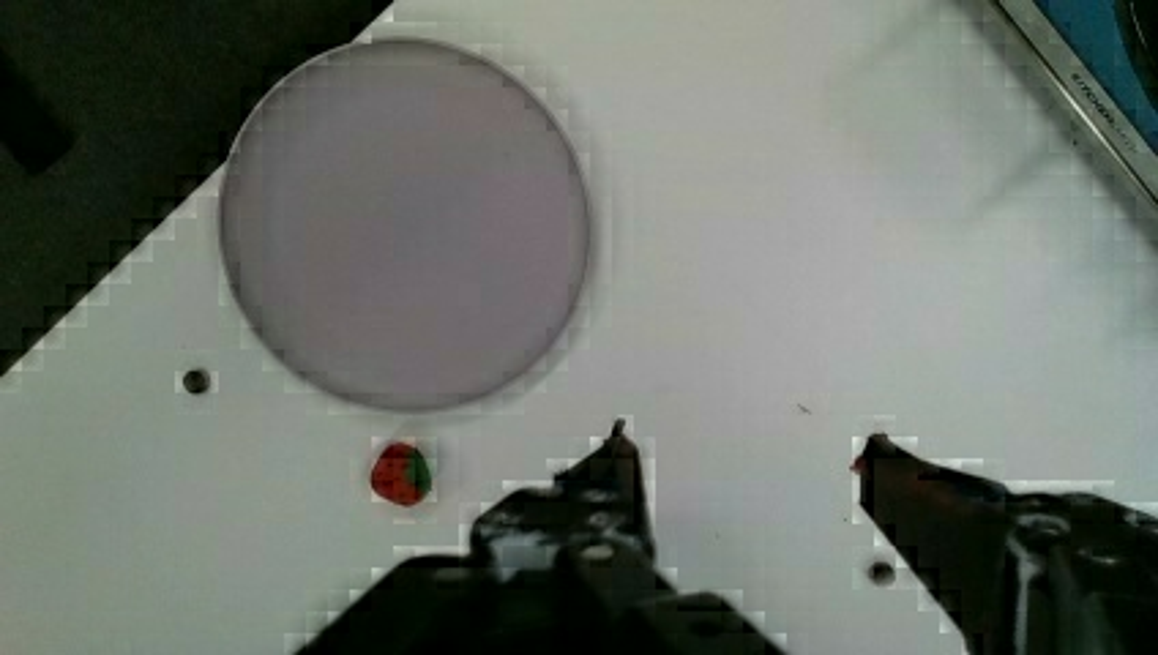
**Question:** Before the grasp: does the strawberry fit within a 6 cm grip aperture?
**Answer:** Yep

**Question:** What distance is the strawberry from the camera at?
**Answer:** 54.4 cm

